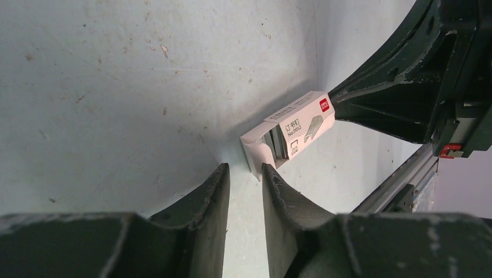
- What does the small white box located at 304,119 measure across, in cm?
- It measures about 3.1 cm.
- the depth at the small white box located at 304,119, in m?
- Maybe 0.169 m.
